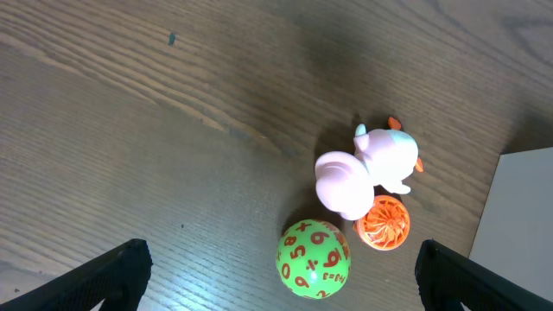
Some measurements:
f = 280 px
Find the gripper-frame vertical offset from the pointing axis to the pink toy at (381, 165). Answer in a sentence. In the end effector's frame, the vertical correction needed to align with the pink toy at (381, 165) is 0.050 meters down.
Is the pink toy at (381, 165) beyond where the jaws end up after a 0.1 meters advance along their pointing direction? Yes
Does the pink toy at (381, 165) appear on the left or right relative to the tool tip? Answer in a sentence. The pink toy at (381, 165) lies to the gripper's right.
